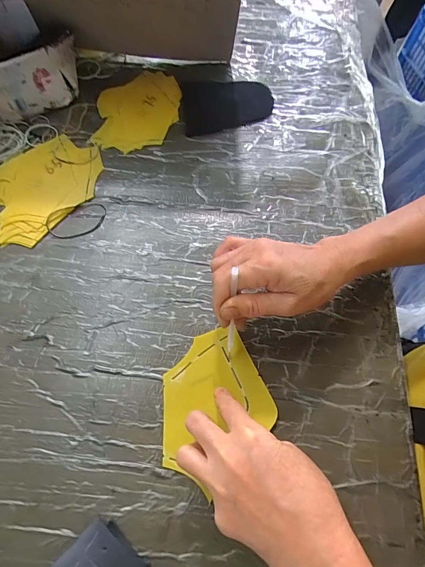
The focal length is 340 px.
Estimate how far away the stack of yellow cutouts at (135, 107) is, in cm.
47.4
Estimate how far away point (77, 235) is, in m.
0.401
